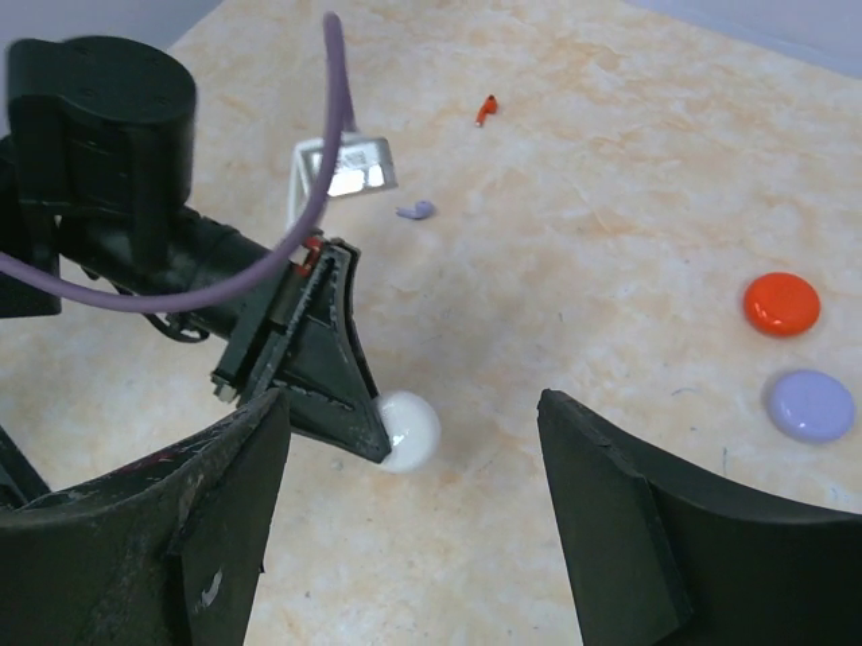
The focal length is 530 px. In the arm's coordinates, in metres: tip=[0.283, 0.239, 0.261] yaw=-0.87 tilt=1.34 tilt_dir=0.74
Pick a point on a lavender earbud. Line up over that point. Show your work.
Lavender earbud: pixel (416, 210)
Going straight down, the gripper lands at: (474, 512)
Error right in the image ≈ -0.041 m
Error up in the image ≈ 0.256 m
Image right, in the arm's axes = (cos(yaw), sin(yaw)) = (cos(-0.87), sin(-0.87)) = (0.645, -0.764)
Image up, in the arm's axes = (-sin(yaw), cos(yaw)) = (0.764, 0.645)
Move = error right × image right + error up × image up = -0.041 × (0.645, -0.764) + 0.256 × (0.764, 0.645) = (0.169, 0.196) m
Goal = tip + move = (0.283, 0.239) + (0.169, 0.196) = (0.452, 0.435) m
Length of the move = √(0.169² + 0.196²) = 0.259 m
Lined up to begin with (within 0.02 m)? 0.259 ≥ 0.02, so no
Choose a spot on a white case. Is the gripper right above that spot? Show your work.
White case: pixel (406, 431)
Going straight down, the gripper lands at: (474, 512)
Error right in the image ≈ -0.031 m
Error up in the image ≈ 0.031 m
Image right, in the arm's axes = (cos(yaw), sin(yaw)) = (cos(-0.87), sin(-0.87)) = (0.645, -0.764)
Image up, in the arm's axes = (-sin(yaw), cos(yaw)) = (0.764, 0.645)
Move = error right × image right + error up × image up = -0.031 × (0.645, -0.764) + 0.031 × (0.764, 0.645) = (0.004, 0.044) m
Goal = tip + move = (0.283, 0.239) + (0.004, 0.044) = (0.287, 0.283) m
Length of the move = √(0.004² + 0.044²) = 0.044 m
Lined up (within 0.02 m)? 0.044 ≥ 0.02, so no
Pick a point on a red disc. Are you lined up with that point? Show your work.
Red disc: pixel (781, 303)
Going straight down, the gripper lands at: (474, 512)
Error right in the image ≈ 0.226 m
Error up in the image ≈ 0.133 m
Image right, in the arm's axes = (cos(yaw), sin(yaw)) = (cos(-0.87), sin(-0.87)) = (0.645, -0.764)
Image up, in the arm's axes = (-sin(yaw), cos(yaw)) = (0.764, 0.645)
Move = error right × image right + error up × image up = 0.226 × (0.645, -0.764) + 0.133 × (0.764, 0.645) = (0.247, -0.087) m
Goal = tip + move = (0.283, 0.239) + (0.247, -0.087) = (0.530, 0.152) m
Length of the move = √(0.247² + (-0.087)²) = 0.262 m
Lined up (within 0.02 m)? 0.262 ≥ 0.02, so no
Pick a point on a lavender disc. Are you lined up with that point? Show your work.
Lavender disc: pixel (810, 404)
Going straight down, the gripper lands at: (474, 512)
Error right in the image ≈ 0.226 m
Error up in the image ≈ 0.060 m
Image right, in the arm's axes = (cos(yaw), sin(yaw)) = (cos(-0.87), sin(-0.87)) = (0.645, -0.764)
Image up, in the arm's axes = (-sin(yaw), cos(yaw)) = (0.764, 0.645)
Move = error right × image right + error up × image up = 0.226 × (0.645, -0.764) + 0.060 × (0.764, 0.645) = (0.192, -0.134) m
Goal = tip + move = (0.283, 0.239) + (0.192, -0.134) = (0.475, 0.105) m
Length of the move = √(0.192² + (-0.134)²) = 0.234 m
Lined up (within 0.02 m)? 0.234 ≥ 0.02, so no
